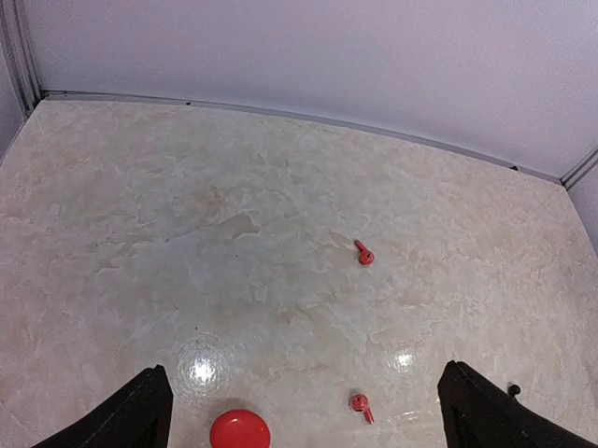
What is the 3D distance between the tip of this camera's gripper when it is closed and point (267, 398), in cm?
19.7

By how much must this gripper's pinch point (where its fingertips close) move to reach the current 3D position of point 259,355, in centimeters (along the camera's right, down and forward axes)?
(-3.8, 6.7, 18.6)

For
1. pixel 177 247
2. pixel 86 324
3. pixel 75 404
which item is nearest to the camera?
pixel 75 404

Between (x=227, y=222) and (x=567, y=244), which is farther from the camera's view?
(x=567, y=244)

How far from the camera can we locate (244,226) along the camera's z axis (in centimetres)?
34.9

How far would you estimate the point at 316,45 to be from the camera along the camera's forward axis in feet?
1.34

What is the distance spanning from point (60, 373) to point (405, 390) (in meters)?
0.33

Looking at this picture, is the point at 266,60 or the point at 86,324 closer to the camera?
the point at 86,324

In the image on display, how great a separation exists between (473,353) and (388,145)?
32.7 centimetres

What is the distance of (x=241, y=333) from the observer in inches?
11.30

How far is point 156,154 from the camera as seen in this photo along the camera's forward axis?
37.1 cm

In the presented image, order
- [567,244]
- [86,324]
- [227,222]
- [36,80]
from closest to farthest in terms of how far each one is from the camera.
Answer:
[86,324] < [227,222] < [36,80] < [567,244]

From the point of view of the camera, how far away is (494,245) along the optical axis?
17.44 inches

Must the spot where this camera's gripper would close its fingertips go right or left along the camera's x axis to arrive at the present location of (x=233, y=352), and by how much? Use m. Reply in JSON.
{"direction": "left", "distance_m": 0.061}

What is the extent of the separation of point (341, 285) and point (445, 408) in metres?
0.25

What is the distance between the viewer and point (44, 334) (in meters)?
0.23

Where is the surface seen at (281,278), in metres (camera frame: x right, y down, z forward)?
(-0.018, 0.054, 0.328)

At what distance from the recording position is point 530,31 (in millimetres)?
363

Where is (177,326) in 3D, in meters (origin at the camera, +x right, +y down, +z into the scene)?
(-0.111, 0.091, 0.274)

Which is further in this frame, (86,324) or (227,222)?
(227,222)

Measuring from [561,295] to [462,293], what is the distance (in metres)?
0.25

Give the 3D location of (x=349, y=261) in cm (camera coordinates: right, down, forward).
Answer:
(5.5, 4.1, 35.9)

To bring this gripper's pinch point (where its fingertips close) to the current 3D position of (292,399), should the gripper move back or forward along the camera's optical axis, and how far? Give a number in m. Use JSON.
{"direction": "forward", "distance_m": 0.171}

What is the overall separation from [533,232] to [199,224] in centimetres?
55.2

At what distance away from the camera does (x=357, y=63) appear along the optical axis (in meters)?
0.44

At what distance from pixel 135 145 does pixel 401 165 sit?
14.71 inches

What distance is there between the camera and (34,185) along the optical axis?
0.989 feet
